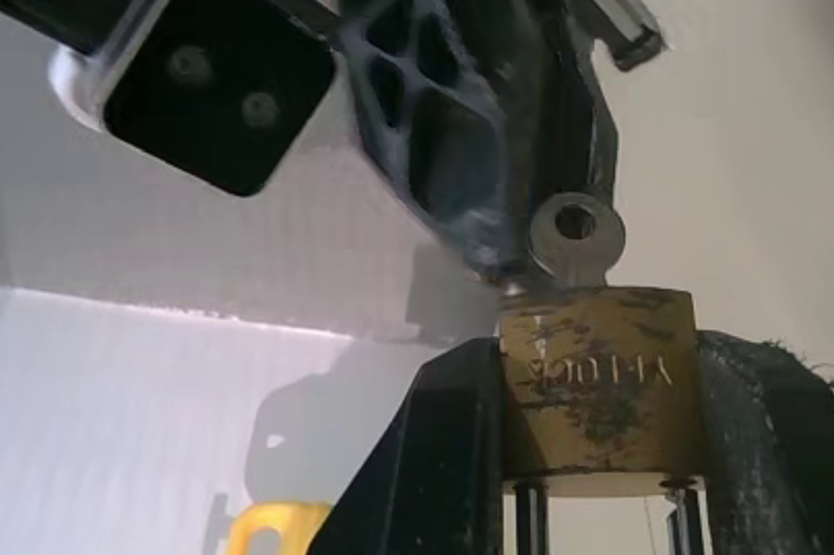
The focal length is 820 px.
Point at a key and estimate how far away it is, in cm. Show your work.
Pixel: (570, 238)
Edge pixels: (531, 240), (624, 240)
Size in pixels = 624 - 531 = 93 px
Physical size ≈ 1.2 cm
Distance from the camera = focal length × physical size / size in pixels = 820 × 1.2 / 93 = 10.6 cm
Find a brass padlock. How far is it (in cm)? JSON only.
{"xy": [601, 386], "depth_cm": 9.1}
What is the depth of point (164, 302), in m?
0.823
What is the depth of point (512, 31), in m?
0.101
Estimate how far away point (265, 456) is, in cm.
75.0
